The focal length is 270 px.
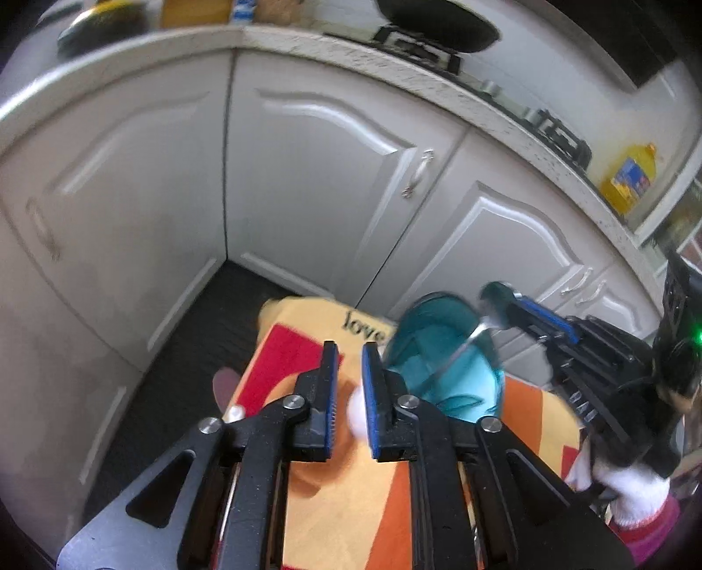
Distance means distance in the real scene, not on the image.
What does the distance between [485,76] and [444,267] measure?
0.706 m

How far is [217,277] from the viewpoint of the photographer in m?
0.839

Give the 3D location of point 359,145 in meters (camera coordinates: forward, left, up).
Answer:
(0.436, -0.023, 0.253)

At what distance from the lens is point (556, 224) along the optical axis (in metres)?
0.396

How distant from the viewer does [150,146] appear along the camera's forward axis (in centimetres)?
30.6

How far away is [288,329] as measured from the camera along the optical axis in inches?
11.78

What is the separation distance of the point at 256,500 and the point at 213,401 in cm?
73.6

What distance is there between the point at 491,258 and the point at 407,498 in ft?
1.570

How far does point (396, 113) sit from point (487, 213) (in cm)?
24.7

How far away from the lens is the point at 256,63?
34.7 centimetres

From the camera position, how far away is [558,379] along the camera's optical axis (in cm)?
10.6

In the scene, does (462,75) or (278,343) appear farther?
(462,75)

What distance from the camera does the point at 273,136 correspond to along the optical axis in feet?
1.538

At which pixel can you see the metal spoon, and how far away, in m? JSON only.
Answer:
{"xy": [478, 330], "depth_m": 0.203}

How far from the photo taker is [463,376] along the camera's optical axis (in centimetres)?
21.7

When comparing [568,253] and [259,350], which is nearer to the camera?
[259,350]

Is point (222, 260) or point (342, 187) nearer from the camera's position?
point (342, 187)

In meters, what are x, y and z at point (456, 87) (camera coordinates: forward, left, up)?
(0.292, -0.161, 0.292)
